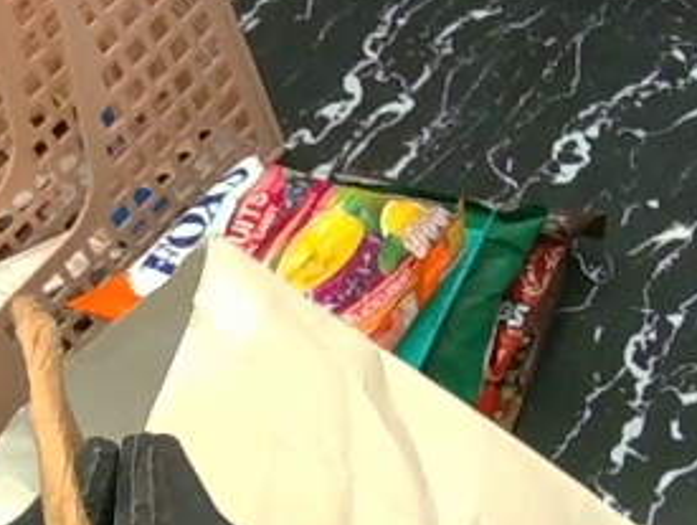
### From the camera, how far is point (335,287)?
43.8 cm

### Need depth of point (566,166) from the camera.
64.9 cm

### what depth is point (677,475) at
50.6 cm

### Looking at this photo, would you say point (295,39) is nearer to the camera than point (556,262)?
no

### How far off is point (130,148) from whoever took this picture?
59.3 cm

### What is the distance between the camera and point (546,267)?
53.0 cm

